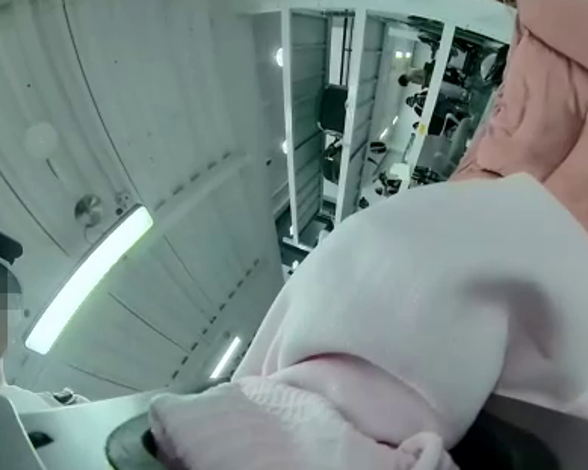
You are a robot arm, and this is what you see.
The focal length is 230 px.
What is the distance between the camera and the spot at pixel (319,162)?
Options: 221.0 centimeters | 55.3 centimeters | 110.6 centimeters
221.0 centimeters
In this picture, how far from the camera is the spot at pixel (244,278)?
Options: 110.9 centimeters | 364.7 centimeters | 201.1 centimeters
364.7 centimeters
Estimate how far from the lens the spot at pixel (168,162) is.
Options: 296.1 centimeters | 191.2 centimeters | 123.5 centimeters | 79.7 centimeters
191.2 centimeters
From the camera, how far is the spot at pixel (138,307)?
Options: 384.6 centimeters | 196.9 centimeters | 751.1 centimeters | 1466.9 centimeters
196.9 centimeters
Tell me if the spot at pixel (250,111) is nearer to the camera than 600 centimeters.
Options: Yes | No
Yes
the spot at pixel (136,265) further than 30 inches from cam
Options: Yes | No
Yes
